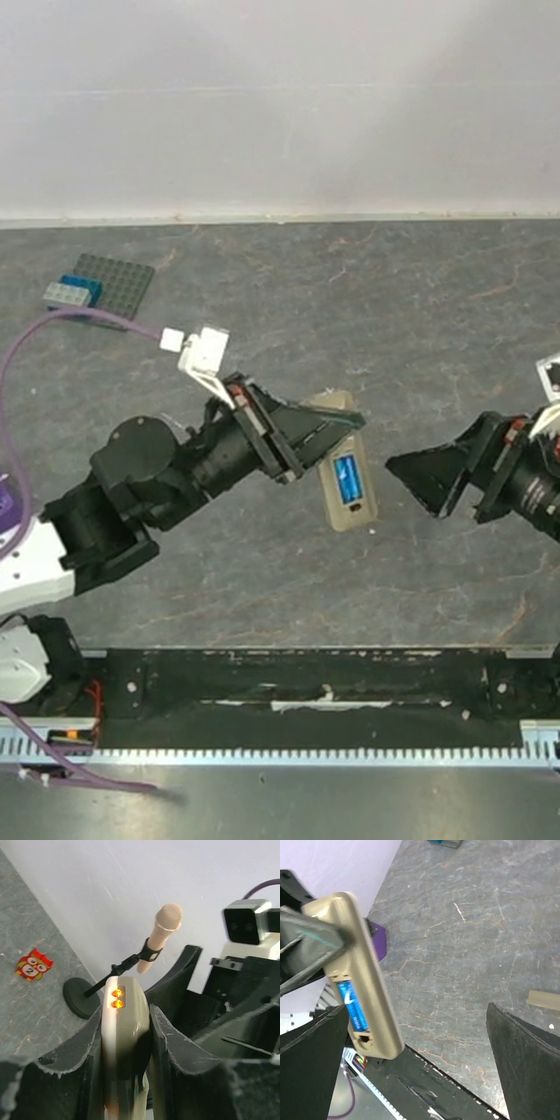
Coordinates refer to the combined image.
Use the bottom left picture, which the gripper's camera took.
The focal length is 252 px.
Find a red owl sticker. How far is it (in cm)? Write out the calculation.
Position in the image: (34, 965)
Edges: (23, 957), (43, 974)
Apparent size = √((43 - 23)² + (974 - 957)²) = 26 px
True size ≈ 5.2 cm
Depth = focal length · true size / apparent size = 252 · 5.2 / 26 = 50.4 cm
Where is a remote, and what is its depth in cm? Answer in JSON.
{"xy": [124, 1032], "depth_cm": 10.5}
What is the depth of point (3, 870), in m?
0.656
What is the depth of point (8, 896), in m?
0.618
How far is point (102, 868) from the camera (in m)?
0.697
